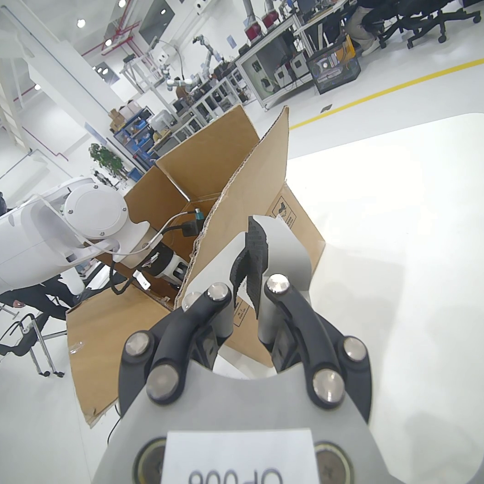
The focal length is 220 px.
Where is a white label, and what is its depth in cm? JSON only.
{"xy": [272, 456], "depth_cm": 4.6}
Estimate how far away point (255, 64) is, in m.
3.568
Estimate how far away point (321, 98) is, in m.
2.867
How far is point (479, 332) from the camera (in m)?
0.227
